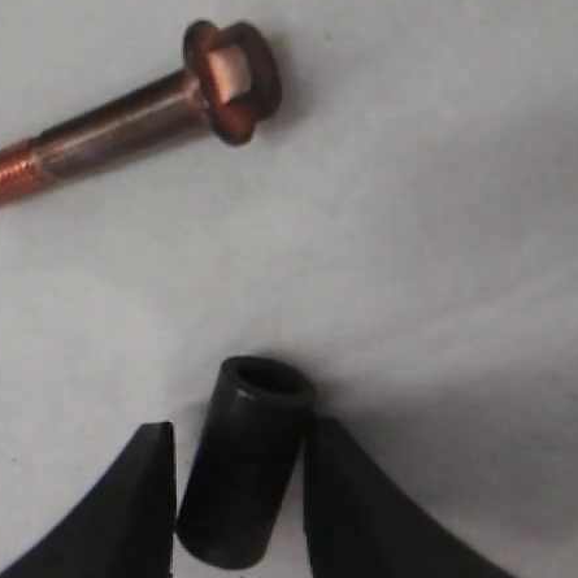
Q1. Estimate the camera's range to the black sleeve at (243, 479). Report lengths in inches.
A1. 4.2 in

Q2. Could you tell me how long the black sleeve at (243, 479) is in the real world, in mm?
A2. 37 mm

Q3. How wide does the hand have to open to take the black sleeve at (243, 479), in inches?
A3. 0.7 in

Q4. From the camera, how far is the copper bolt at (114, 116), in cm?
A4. 10.9 cm

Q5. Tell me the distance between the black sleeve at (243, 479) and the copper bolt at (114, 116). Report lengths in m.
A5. 0.065 m

